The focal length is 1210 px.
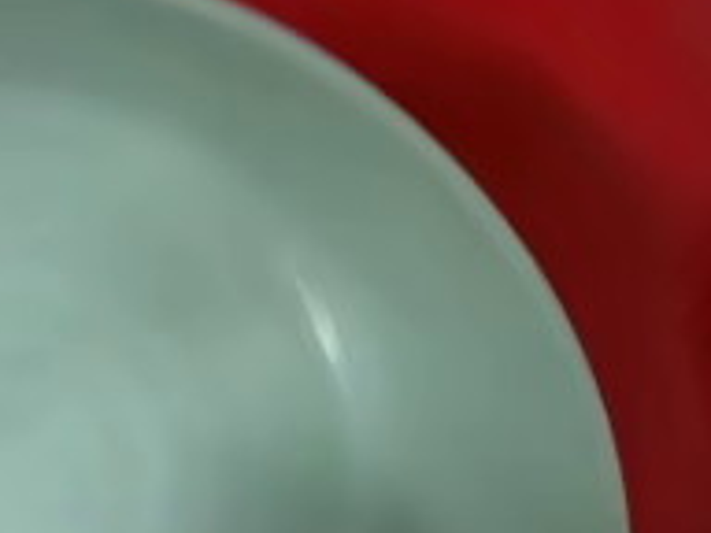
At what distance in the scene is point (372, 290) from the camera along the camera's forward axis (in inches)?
5.48

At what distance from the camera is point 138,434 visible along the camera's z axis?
0.150 metres

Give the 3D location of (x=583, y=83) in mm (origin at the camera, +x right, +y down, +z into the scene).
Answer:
(29, -23, 154)

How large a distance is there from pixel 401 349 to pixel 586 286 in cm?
3.0

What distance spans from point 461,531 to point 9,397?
2.28 inches

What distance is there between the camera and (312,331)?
0.146 meters

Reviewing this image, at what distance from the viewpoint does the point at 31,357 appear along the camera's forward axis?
0.485 feet

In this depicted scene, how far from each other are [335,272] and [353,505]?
30mm

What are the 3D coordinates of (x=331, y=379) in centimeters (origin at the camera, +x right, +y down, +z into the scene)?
(-0.3, 1.4, 14.7)

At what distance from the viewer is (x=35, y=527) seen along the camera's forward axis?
0.490 feet

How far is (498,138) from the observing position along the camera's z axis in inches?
6.04

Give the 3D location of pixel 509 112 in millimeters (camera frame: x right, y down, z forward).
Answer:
(19, -19, 153)

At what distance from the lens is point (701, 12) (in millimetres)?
156

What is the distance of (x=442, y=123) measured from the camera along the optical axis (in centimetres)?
15.3

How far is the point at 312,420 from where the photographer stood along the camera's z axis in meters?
0.149
